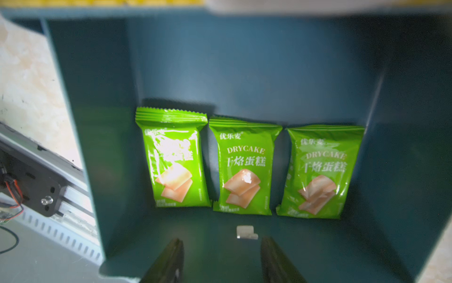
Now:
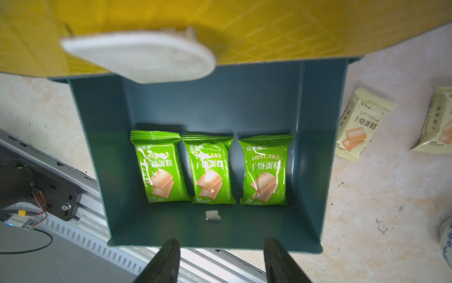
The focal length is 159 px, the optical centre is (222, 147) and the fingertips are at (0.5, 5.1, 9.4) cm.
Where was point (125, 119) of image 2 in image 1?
[130, 91]
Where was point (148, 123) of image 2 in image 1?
[162, 99]
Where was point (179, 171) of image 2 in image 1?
[201, 168]
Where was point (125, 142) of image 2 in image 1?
[129, 123]
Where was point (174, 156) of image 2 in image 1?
[196, 146]
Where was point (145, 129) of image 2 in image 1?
[158, 106]
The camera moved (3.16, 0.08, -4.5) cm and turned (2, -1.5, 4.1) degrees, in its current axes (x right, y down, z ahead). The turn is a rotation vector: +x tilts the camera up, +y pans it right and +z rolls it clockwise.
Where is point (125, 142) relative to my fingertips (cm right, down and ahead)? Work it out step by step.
In image 1: (129, 123)
Lens distortion: small
With the camera's turn undone = (129, 123) rotated by (-2, 1.5, -4.1) degrees = (134, 135)
Disparity in x = 134 - 125 = 9 px, too small to triangulate
Depth ≈ 19.7 cm
Right of the camera = (x - centre x) × depth / focal length = (125 - 222) × 19.7 / 159 = -12.0 cm
Down from the camera = (y - centre y) × depth / focal length = (142 - 147) × 19.7 / 159 = -0.6 cm
Offset = (right, down, depth) - fingertips = (-12.0, -0.6, 19.7) - (0.5, 5.1, 9.4) = (-12.5, -5.7, 10.3) cm
If I closed now, would that point be between the fingertips? no
